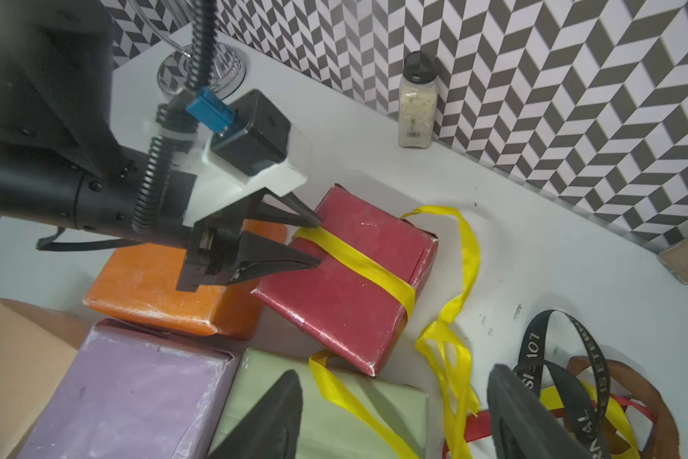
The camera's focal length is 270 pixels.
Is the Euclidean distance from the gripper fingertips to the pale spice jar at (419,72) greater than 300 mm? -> Yes
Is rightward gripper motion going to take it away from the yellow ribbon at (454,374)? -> No
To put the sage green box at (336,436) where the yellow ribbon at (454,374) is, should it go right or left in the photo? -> Right
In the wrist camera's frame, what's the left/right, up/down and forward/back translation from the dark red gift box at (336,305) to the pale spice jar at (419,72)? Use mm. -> 96 mm to the right, 256 mm up and 97 mm forward
